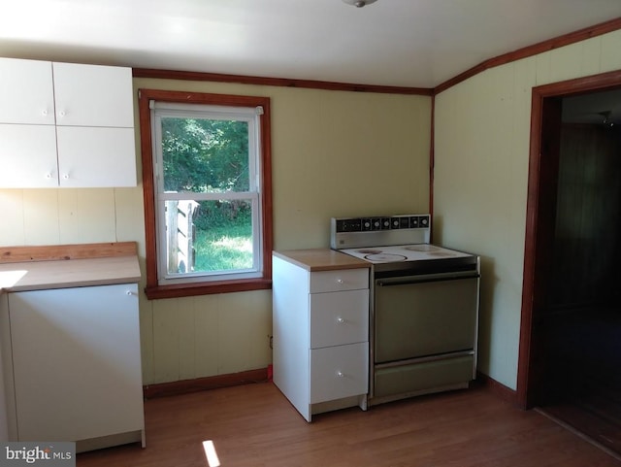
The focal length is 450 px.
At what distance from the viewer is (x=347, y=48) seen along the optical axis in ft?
8.11

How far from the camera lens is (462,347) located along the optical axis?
284cm

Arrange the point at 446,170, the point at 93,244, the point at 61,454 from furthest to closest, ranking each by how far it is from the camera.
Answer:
the point at 446,170, the point at 93,244, the point at 61,454

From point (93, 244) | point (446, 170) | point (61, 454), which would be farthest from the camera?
point (446, 170)

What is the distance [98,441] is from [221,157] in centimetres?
174

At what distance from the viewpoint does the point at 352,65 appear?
9.11 feet

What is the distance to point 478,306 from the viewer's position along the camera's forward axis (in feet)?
9.49

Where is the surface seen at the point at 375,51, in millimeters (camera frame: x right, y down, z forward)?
(367, -1016, 2547)

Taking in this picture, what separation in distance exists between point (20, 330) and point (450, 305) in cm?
227

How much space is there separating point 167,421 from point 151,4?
213 cm

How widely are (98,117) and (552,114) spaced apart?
7.98 feet

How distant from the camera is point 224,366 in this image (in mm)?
3023

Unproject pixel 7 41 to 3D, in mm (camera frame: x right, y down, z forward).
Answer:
(-1448, -917, 2172)

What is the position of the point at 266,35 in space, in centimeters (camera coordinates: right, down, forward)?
(-22, -97, 224)

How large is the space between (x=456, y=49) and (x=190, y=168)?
1.72m

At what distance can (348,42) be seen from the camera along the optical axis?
7.82 ft

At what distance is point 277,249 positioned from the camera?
3.09 metres

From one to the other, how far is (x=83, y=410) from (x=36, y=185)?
3.72 ft

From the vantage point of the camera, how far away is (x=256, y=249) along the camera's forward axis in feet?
10.2

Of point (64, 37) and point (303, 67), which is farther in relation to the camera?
point (303, 67)

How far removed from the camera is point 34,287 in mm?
2016

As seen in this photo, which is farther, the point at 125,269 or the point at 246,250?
the point at 246,250

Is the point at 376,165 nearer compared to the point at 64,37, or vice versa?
the point at 64,37
